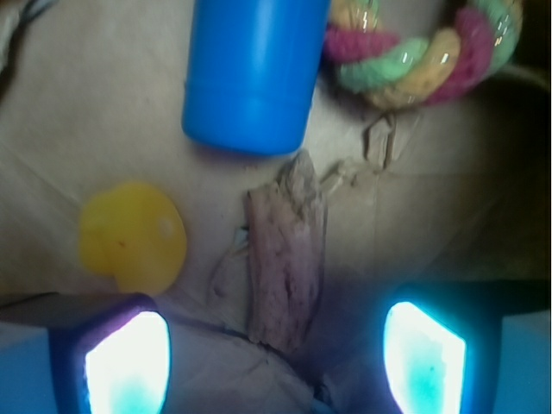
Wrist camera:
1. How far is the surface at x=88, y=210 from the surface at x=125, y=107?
Straight line: 3.5 cm.
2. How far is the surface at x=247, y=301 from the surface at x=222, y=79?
Straight line: 7.3 cm.
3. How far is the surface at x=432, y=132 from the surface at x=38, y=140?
Straight line: 13.0 cm.
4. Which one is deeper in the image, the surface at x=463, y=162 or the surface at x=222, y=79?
the surface at x=463, y=162
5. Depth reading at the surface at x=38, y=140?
Depth: 8.4 cm.
